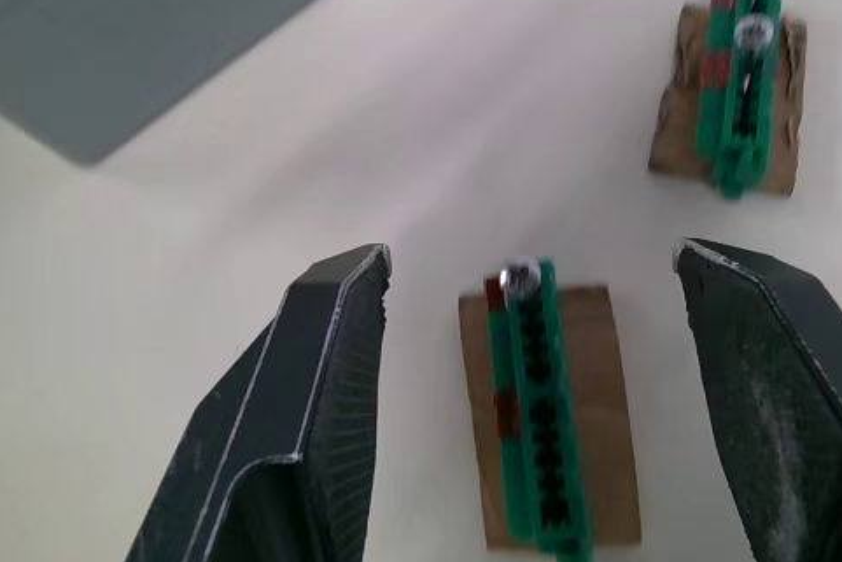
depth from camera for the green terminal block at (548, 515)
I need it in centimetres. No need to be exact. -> About 10 centimeters from the camera.
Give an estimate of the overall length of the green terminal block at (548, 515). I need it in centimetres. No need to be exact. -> 4 centimeters, roughly.
